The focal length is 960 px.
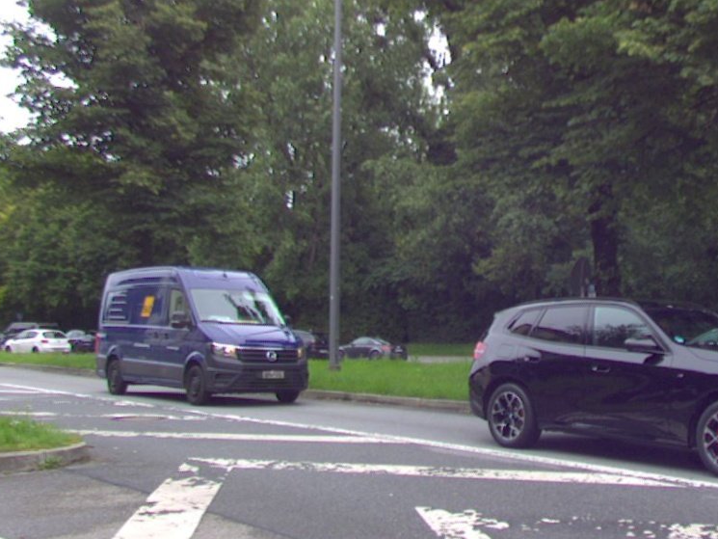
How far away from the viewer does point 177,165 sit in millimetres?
31961

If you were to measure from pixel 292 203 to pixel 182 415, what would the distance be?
50.0m

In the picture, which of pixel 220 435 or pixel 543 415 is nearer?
pixel 543 415

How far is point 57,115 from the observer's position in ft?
96.7

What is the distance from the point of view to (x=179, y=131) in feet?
94.8

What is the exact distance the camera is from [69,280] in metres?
80.4

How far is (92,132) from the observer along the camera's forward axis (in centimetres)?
2976

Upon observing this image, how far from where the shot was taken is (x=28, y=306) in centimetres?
8342

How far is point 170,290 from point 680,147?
9753mm

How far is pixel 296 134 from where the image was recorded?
183 ft

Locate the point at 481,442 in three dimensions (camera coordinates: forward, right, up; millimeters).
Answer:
(10825, 1402, -1914)

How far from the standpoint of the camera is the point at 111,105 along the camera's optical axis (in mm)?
29510

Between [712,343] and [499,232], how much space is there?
3831 centimetres

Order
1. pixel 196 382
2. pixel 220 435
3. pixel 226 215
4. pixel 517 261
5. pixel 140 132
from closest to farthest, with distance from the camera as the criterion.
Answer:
1. pixel 220 435
2. pixel 196 382
3. pixel 226 215
4. pixel 140 132
5. pixel 517 261

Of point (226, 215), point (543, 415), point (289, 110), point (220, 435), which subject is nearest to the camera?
point (543, 415)

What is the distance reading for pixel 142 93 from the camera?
29.3 m

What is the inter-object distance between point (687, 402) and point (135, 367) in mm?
13359

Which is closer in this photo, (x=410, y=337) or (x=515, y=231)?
(x=515, y=231)

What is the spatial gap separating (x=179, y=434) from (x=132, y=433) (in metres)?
0.64

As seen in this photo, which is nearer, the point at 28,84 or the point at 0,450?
the point at 0,450

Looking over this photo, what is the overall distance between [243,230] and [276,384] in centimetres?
1301

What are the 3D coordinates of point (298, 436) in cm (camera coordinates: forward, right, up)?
(1202, -72, -200)

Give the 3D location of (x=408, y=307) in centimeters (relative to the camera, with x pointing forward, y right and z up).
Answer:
(5801, 305, -223)
